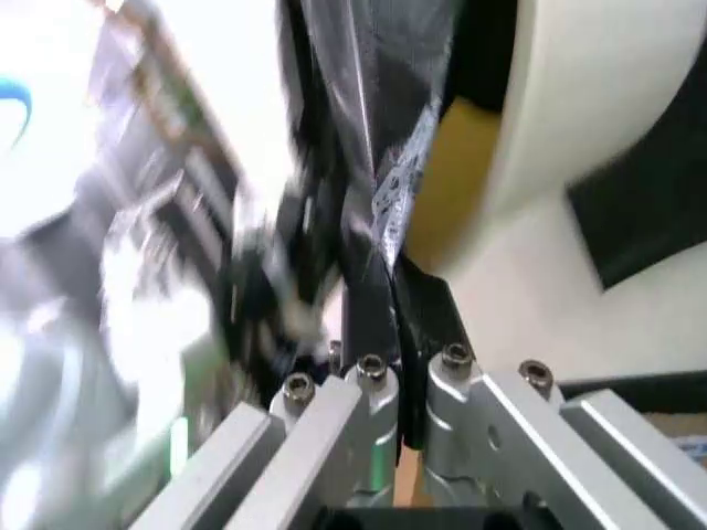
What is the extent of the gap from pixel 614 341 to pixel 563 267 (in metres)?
0.12

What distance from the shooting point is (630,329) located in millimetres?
525

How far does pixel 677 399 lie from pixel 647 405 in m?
0.04

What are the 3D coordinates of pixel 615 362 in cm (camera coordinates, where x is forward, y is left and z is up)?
(55.5, -41.5, -11.3)

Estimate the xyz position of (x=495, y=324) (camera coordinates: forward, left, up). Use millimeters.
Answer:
(639, -259, -77)

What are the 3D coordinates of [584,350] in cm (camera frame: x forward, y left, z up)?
(57.4, -37.8, -10.1)

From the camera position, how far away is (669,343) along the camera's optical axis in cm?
50.4

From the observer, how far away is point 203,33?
72.2cm

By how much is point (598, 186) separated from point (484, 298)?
236 millimetres

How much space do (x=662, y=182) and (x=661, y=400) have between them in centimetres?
27.8

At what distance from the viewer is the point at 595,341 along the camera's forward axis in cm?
55.8

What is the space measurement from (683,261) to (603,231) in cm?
10.9

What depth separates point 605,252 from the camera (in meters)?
0.46

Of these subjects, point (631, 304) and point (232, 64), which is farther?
point (232, 64)

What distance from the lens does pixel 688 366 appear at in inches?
19.87

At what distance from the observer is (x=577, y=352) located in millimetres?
581

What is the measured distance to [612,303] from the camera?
52.2 cm

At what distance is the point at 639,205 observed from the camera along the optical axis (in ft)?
1.40

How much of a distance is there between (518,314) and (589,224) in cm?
18.2
